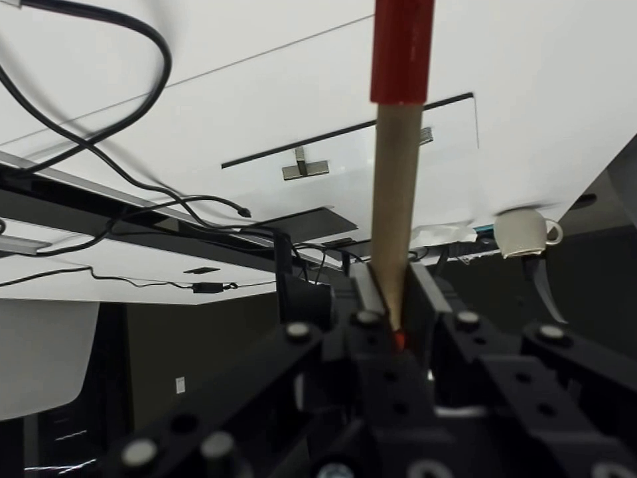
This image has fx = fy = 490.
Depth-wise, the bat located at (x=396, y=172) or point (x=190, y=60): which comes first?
the bat located at (x=396, y=172)
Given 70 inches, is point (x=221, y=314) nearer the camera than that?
nope
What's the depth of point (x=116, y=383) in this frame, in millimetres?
about 4104 millimetres
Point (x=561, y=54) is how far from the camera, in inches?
about 18.5 inches
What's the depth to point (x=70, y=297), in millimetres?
about 1661 millimetres
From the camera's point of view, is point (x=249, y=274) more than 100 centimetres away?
yep
